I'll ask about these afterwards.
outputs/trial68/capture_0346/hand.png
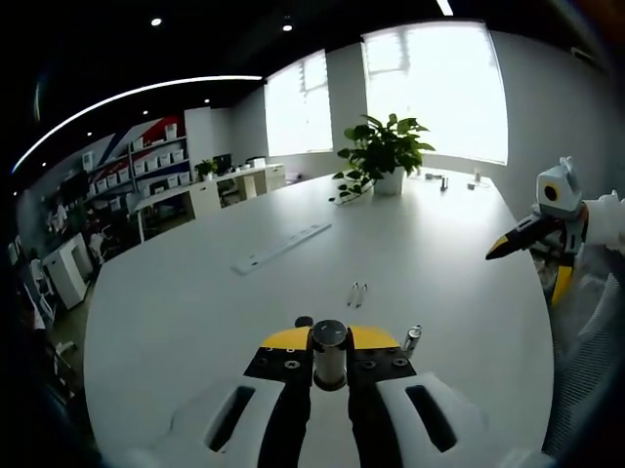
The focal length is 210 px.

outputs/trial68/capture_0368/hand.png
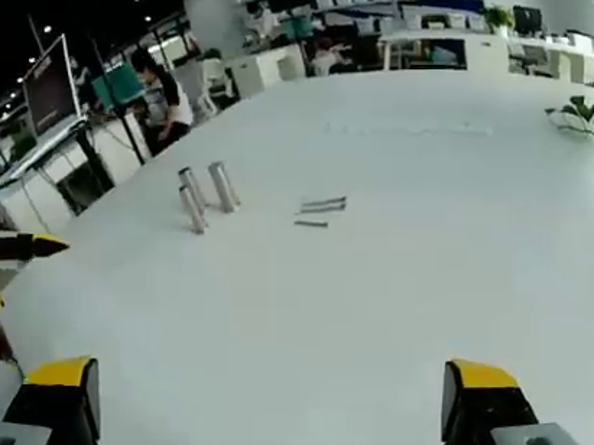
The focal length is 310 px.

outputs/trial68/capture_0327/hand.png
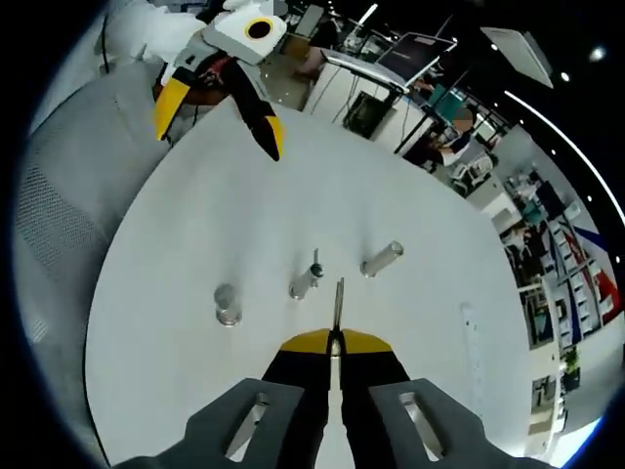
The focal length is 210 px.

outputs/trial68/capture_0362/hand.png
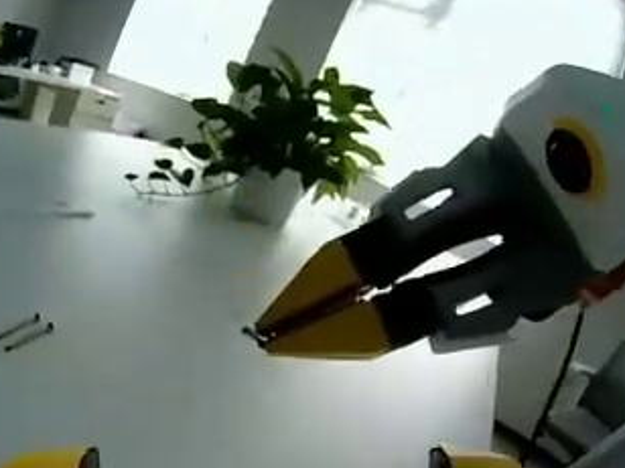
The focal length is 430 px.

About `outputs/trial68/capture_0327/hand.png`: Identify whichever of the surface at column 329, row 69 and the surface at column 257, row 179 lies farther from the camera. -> the surface at column 329, row 69
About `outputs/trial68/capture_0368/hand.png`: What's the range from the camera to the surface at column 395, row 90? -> 653 mm
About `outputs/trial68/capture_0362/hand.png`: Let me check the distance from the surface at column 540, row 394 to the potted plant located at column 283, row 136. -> 2070 mm
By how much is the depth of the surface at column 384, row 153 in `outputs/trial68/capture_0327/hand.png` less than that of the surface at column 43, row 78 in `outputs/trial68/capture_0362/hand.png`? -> 2104 mm
